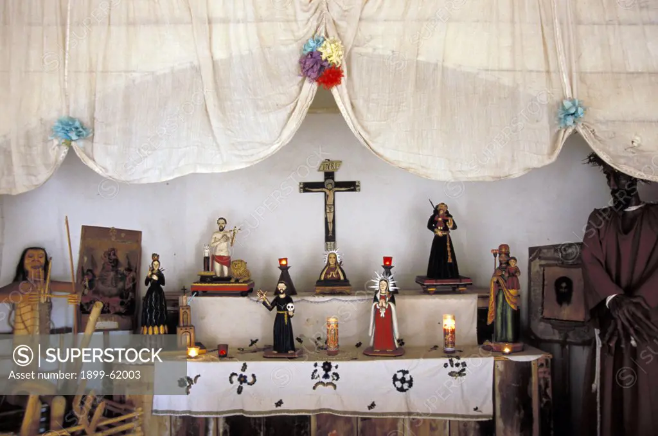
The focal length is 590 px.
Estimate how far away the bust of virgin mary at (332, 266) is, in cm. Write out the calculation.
Opposite edges: (335, 249), (335, 281)
Real size: about 23.3 cm
Size in pixels = 281 - 249 = 32 px
Distance from the camera = focal length * real size / size in pixels = 590 * 23.3 / 32 = 429.6 cm
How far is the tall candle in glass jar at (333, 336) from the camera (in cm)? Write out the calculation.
Opposite edges: (332, 316), (332, 355)
Real size: about 26.5 cm
Size in pixels = 355 - 316 = 39 px
Distance from the camera = focal length * real size / size in pixels = 590 * 26.5 / 39 = 400.9 cm
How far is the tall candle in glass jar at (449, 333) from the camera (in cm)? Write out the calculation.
Opposite edges: (448, 314), (449, 353)
Real size: about 26.8 cm
Size in pixels = sqrt((449 - 448)^2 + (353 - 314)^2) = 39 px
Distance from the camera = focal length * real size / size in pixels = 590 * 26.8 / 39 = 405.4 cm
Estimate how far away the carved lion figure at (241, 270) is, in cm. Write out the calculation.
Opposite edges: (240, 259), (240, 282)
Real size: about 16.8 cm
Size in pixels = 282 - 259 = 23 px
Distance from the camera = focal length * real size / size in pixels = 590 * 16.8 / 23 = 431.0 cm
